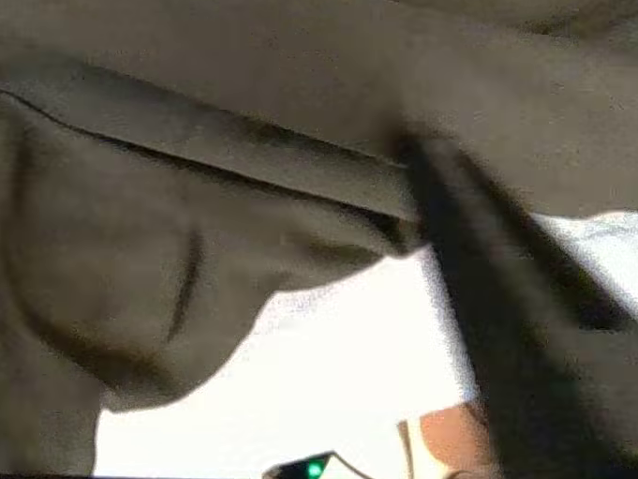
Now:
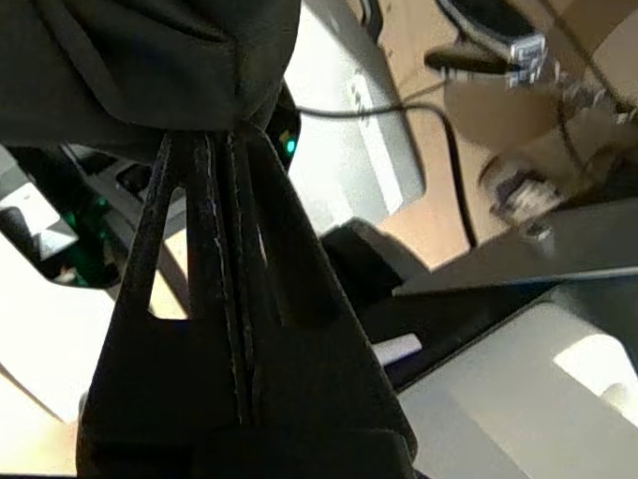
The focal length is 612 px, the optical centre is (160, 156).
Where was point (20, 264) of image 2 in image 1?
out of view
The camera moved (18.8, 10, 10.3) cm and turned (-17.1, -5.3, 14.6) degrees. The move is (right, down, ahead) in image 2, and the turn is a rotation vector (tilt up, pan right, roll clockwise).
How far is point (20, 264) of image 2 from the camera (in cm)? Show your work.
Same point in image 1: out of view, so can't triangulate
Estimated depth ≈ 64.7 cm
